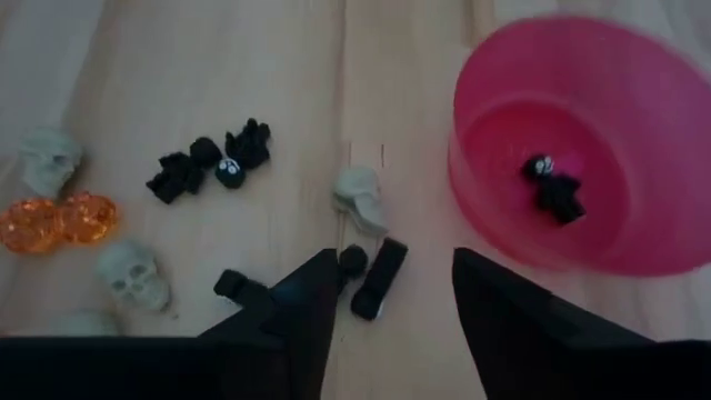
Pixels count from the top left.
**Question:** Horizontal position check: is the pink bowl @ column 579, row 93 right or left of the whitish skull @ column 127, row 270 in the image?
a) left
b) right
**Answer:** b

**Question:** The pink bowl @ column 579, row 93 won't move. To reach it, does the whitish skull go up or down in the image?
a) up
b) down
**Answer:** a

